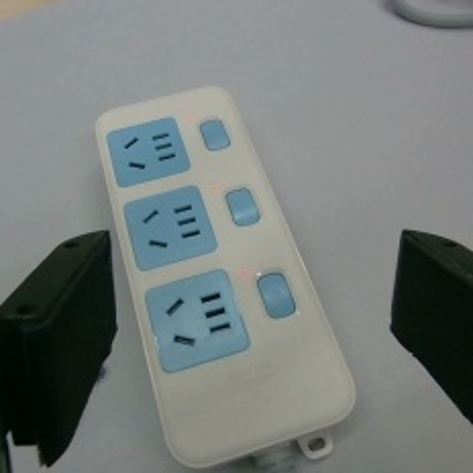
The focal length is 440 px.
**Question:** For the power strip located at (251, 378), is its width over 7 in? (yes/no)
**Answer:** No

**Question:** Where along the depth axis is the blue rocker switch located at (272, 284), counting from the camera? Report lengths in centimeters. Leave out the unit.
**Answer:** 17.8

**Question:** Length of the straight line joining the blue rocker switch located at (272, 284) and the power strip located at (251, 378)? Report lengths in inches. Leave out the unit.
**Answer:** 1.5

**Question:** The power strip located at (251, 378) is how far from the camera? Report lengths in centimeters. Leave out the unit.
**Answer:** 16.1

